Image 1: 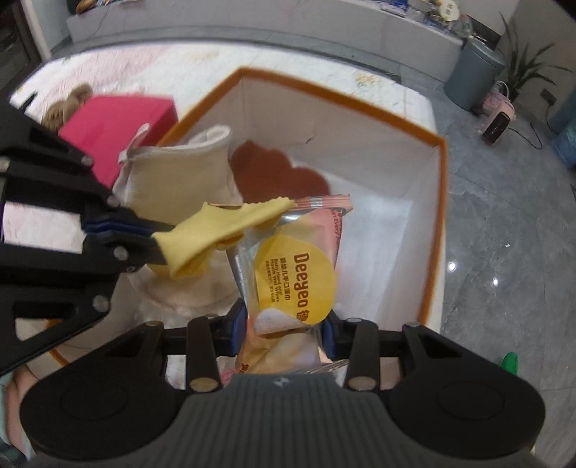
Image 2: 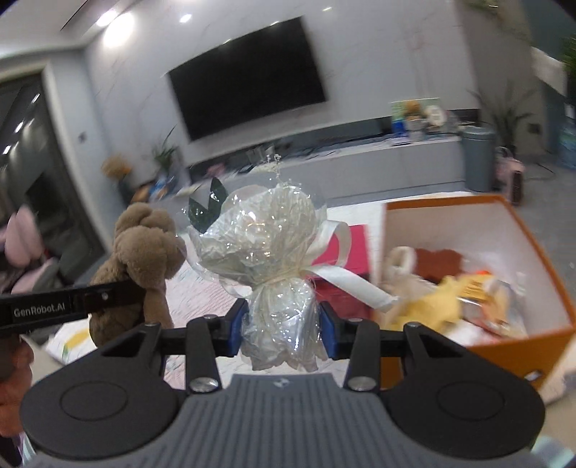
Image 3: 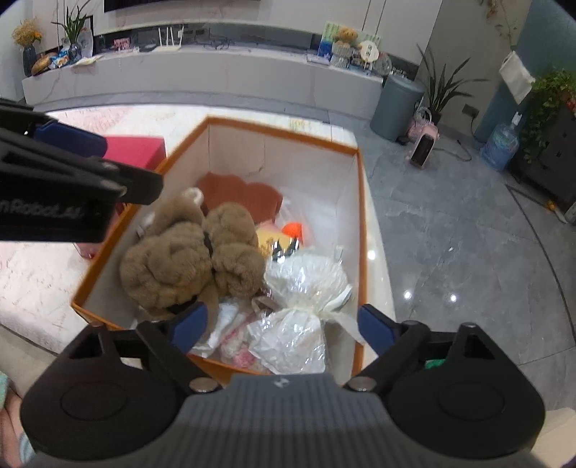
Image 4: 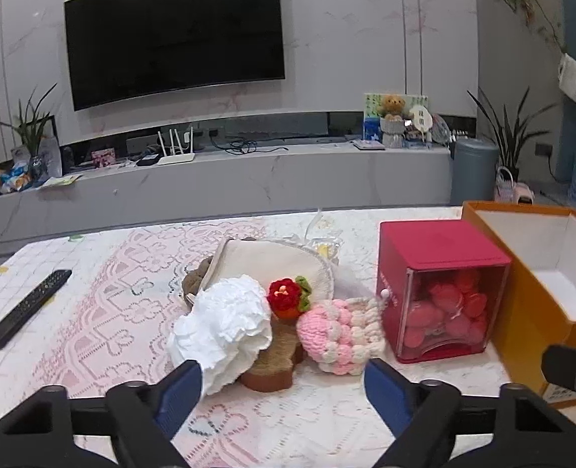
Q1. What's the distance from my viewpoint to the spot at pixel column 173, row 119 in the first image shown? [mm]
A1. 207 millimeters, roughly.

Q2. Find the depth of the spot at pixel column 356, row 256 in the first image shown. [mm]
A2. The depth is 267 millimeters.

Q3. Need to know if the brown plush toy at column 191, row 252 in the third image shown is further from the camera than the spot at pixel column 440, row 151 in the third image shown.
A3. no

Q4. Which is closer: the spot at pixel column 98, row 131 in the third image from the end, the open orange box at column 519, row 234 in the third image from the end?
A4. The open orange box at column 519, row 234 in the third image from the end is closer.

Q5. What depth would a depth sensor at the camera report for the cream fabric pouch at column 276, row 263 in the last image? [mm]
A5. Its depth is about 470 millimeters.

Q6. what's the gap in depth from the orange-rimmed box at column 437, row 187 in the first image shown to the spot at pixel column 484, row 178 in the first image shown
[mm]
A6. Close to 732 millimeters.

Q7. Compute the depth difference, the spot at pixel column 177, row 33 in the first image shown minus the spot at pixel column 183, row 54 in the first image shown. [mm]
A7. It's 869 millimeters deeper.

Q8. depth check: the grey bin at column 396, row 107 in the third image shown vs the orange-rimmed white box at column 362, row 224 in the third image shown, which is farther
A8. Probably the grey bin.

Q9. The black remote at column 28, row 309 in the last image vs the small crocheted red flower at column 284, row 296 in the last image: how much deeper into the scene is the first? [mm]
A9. Estimated 110 millimeters.

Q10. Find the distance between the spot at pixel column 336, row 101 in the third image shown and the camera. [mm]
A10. Close to 1598 millimeters.

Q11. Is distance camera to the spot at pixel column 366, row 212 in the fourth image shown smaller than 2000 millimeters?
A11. yes

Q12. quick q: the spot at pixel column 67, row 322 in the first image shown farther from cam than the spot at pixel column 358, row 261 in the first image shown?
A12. no

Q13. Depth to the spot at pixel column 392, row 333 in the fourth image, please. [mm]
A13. Estimated at 385 millimeters.

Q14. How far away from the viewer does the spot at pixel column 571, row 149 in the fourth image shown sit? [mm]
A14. Looks like 2156 millimeters.

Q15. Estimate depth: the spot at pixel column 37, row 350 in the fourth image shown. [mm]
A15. That's 423 millimeters.

